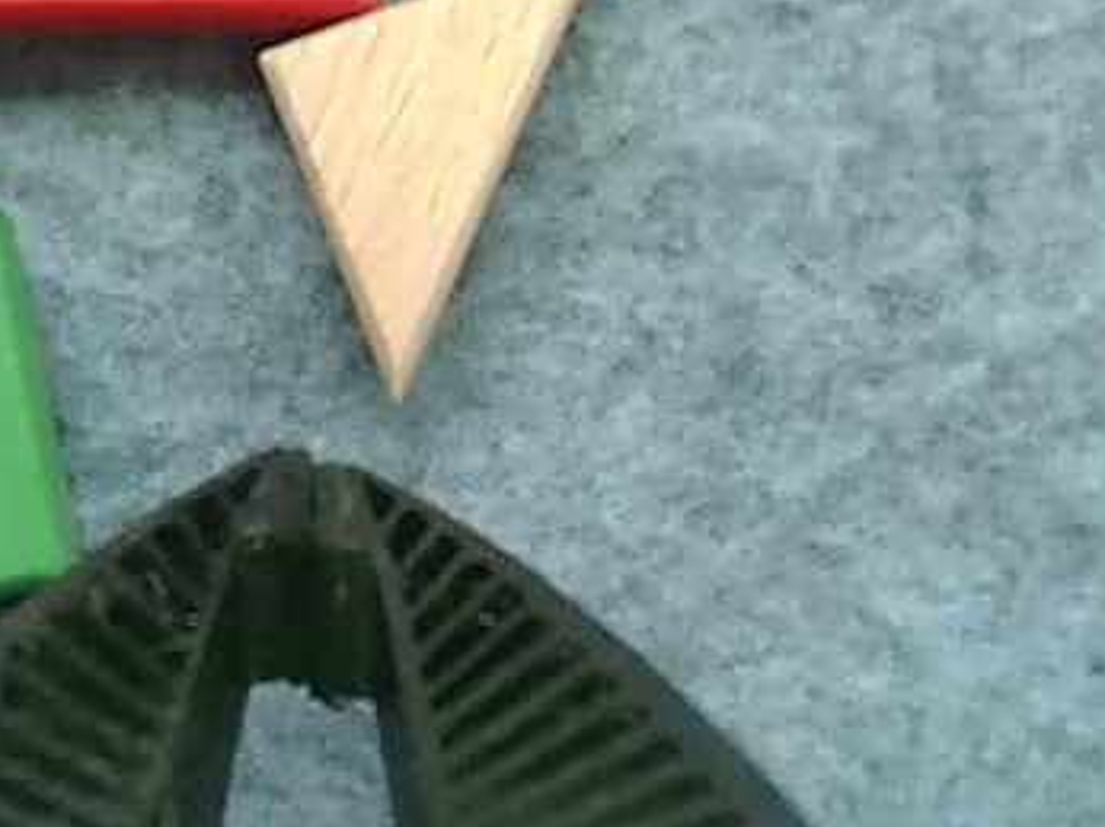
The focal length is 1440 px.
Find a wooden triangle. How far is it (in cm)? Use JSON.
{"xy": [410, 97], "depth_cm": 13.1}
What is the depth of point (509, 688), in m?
0.095
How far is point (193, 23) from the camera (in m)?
0.136
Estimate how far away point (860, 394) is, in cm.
13.8
